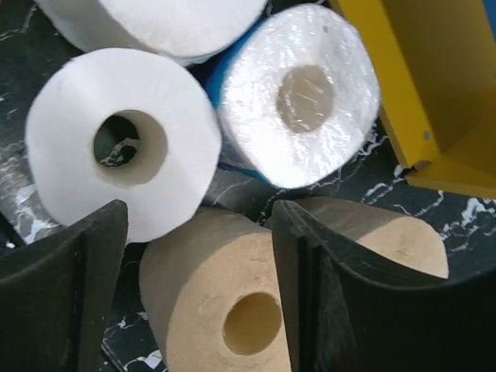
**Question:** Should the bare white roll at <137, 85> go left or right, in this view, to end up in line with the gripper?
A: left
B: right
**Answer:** B: right

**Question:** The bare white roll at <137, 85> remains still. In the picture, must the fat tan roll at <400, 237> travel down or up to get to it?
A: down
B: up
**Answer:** B: up

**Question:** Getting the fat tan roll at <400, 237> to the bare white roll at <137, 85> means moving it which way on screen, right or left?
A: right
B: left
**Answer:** B: left

